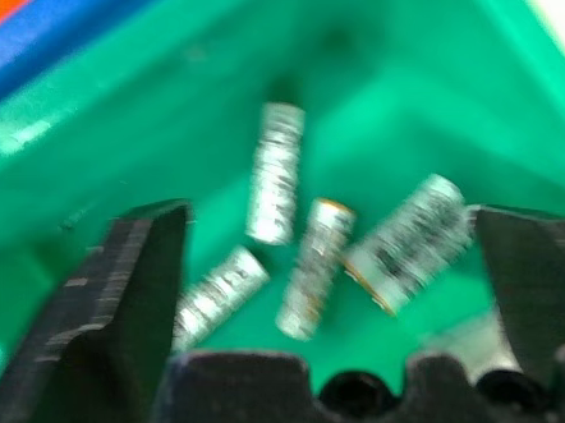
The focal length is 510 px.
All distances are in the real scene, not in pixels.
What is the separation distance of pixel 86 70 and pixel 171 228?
0.122 ft

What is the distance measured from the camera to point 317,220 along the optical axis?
0.170 m

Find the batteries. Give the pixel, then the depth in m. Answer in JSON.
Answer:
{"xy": [316, 266], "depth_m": 0.169}

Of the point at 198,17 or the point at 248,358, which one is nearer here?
the point at 248,358

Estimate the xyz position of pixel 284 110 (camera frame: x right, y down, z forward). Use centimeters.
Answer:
(0.1, -3.5, 17.5)

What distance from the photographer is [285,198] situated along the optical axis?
0.173 meters

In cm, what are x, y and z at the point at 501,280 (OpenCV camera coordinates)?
(4.1, 1.3, 9.3)

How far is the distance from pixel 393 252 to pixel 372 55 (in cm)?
7.1

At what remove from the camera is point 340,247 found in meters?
0.176

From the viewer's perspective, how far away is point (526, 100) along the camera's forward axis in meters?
0.116

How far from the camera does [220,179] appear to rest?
0.591ft

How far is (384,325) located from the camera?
0.582 feet

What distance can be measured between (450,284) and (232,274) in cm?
7.6

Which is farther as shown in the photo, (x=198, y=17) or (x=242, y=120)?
(x=242, y=120)

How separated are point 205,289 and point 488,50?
0.365 feet

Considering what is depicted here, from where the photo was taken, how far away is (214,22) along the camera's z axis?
0.345 feet

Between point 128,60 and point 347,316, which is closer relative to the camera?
point 128,60

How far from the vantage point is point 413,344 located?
175 millimetres
